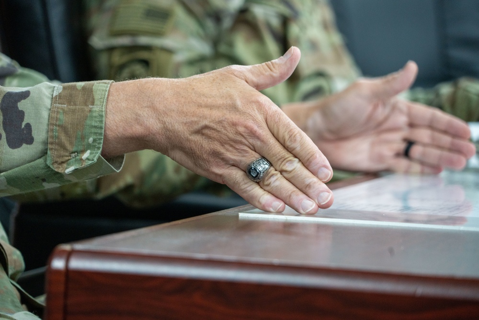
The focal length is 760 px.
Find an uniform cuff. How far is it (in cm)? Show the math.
Pixel: (78, 127)
Edges: (77, 169), (79, 82)
Span in the image = √((79 − 77)² + (169 − 82)²) = 87 px
True span ≈ 8.5 cm
Distance = focal length × true span ÷ span in the image = 760 × 8.5 ÷ 87 = 74.3 cm
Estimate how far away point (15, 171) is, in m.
0.75
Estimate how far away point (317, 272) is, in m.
0.54
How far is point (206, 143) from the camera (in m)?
0.77
